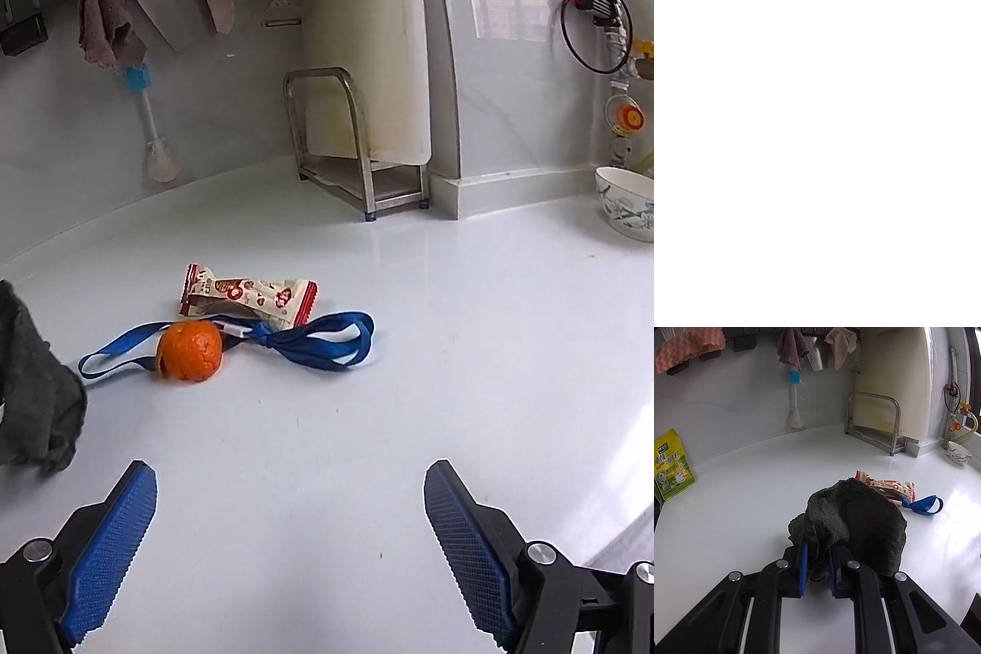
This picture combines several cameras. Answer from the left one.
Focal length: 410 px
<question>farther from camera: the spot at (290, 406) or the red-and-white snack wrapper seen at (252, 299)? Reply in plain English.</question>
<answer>The red-and-white snack wrapper seen at (252, 299), I'd say.</answer>
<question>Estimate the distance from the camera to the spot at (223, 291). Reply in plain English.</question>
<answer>I'd say 0.289 m.</answer>
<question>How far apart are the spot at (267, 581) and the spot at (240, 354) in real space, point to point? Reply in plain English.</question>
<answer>0.161 m or so.</answer>
